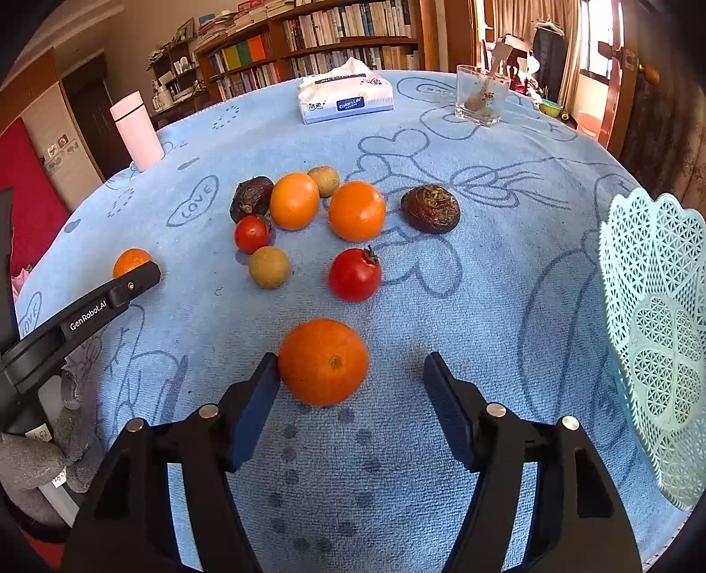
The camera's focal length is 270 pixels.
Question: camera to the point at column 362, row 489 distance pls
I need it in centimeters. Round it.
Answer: 9

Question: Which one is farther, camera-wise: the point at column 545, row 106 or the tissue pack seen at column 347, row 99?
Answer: point at column 545, row 106

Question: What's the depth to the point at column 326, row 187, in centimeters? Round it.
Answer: 20

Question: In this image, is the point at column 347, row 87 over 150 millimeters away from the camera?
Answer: Yes

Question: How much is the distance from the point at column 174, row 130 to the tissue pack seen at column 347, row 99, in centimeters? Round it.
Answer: 40

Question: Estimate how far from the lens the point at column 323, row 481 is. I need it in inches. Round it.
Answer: 4

